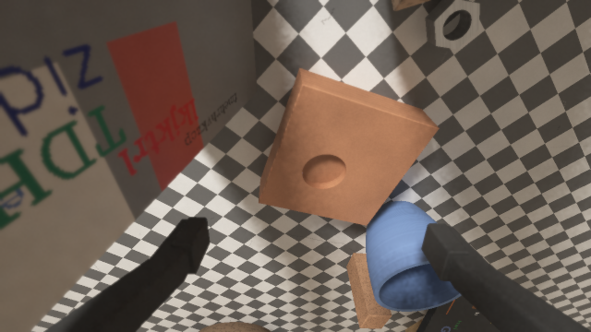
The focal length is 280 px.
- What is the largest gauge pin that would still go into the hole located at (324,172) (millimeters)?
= 25
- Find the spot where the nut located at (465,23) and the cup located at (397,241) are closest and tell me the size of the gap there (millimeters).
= 104
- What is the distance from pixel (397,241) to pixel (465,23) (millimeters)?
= 123
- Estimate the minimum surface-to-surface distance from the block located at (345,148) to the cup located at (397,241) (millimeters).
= 9
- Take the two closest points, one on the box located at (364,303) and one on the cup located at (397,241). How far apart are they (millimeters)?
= 15
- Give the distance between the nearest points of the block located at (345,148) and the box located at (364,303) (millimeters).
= 62
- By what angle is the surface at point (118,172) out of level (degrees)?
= 73
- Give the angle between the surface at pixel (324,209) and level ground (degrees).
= 0
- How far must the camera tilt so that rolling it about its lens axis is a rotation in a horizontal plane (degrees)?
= 38
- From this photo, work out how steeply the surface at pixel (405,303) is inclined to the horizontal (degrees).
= 89
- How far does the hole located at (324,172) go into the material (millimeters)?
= 5
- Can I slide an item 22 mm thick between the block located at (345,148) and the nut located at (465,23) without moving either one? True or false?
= True
